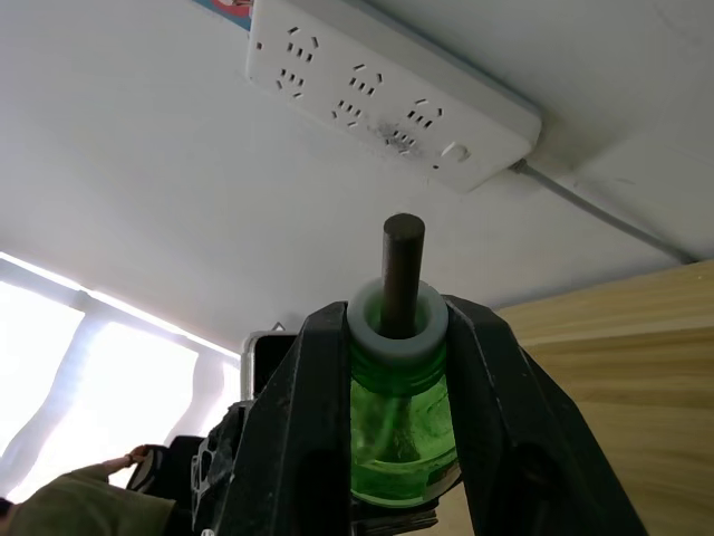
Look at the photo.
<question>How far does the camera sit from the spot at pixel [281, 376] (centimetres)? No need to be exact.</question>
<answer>7 centimetres.</answer>
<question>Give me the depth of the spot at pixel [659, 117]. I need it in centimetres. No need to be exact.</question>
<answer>25 centimetres.</answer>
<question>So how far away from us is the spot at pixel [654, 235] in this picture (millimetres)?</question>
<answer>343 millimetres.</answer>
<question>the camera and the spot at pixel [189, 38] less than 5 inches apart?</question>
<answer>No.</answer>
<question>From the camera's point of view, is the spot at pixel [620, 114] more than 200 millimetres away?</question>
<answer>Yes.</answer>
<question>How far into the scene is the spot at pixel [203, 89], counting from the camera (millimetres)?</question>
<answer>373 millimetres.</answer>
